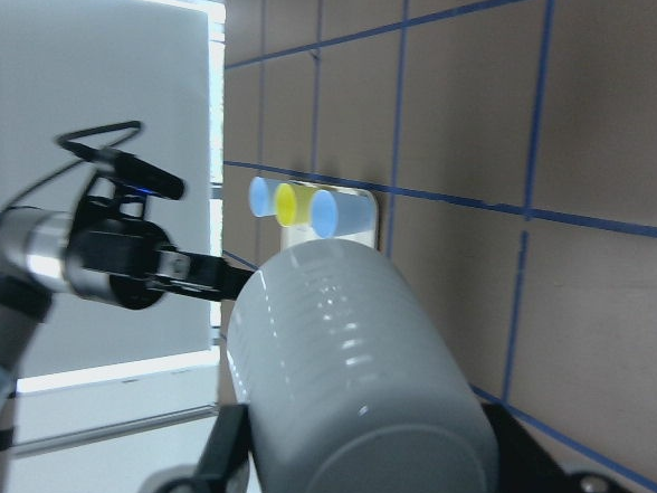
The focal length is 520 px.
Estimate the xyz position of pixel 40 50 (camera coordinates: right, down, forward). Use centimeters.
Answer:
(-113.5, -77.2, 202.3)

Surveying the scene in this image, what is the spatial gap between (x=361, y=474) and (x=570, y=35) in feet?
1.83

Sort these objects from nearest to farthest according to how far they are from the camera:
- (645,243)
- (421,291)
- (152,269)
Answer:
(152,269) → (645,243) → (421,291)

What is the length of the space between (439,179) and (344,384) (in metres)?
0.62

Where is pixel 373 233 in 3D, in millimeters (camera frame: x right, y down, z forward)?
(72, -22, 833)

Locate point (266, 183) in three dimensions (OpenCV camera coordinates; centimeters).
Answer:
(-11.7, -11.8, 97.9)

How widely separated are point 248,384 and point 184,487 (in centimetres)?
4.2

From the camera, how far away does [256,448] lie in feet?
0.44

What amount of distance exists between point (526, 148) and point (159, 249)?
425mm

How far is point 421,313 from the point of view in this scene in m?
0.15

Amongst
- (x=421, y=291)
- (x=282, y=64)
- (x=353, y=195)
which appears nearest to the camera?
(x=421, y=291)

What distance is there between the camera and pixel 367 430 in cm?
11.2

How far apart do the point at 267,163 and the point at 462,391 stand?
1.06m

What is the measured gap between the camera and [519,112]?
1.955 ft

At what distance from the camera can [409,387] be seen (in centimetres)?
11.6

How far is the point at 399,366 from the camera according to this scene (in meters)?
0.12

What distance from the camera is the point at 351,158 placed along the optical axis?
2.886 ft

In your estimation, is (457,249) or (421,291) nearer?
(457,249)

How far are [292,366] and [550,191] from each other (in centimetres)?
51.1

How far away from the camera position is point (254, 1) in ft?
3.81

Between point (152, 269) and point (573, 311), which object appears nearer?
point (152, 269)

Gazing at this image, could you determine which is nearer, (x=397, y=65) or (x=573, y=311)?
(x=573, y=311)

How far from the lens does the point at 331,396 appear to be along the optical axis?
0.12 metres
